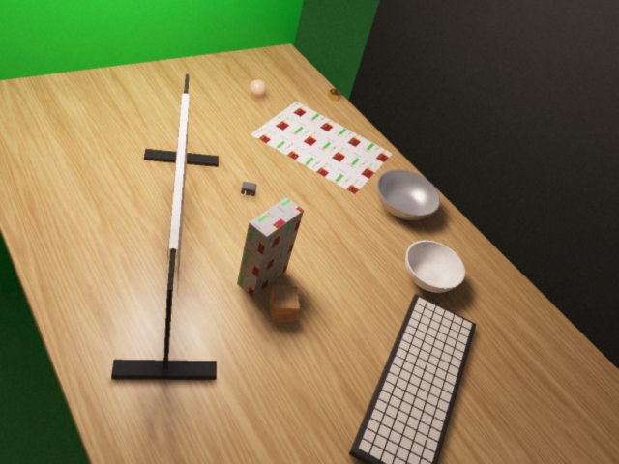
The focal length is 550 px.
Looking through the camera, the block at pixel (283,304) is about 960 millimetres away.
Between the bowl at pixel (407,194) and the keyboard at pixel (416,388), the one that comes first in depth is the keyboard.
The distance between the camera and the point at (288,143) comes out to 1345 millimetres.
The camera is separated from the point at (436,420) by 902 millimetres.
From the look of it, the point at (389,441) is 860 millimetres from the camera.
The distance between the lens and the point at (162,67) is 1451 millimetres.
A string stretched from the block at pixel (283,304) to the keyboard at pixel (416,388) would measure 267 millimetres.
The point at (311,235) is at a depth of 1151 millimetres.
